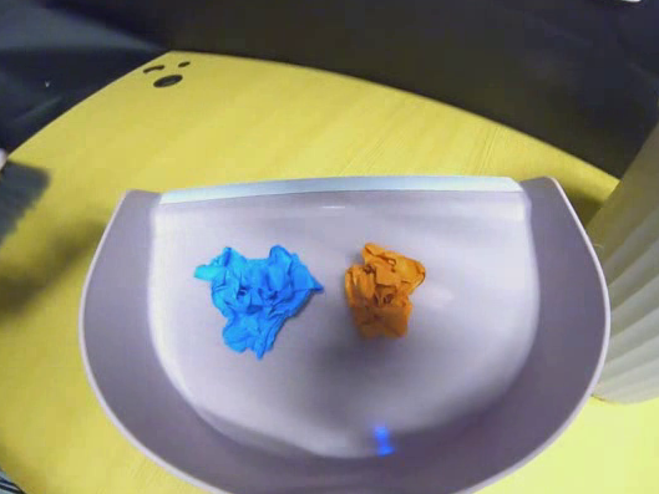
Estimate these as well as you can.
> Reading the scene left to right like a line of text, which comes first, the blue paper scrap @ (256, 295) or the orange paper scrap @ (383, 288)?
The blue paper scrap.
> When shrinking the frame from the left edge only, which survives the crop longest, the orange paper scrap @ (383, 288) or the blue paper scrap @ (256, 295)?
The orange paper scrap.
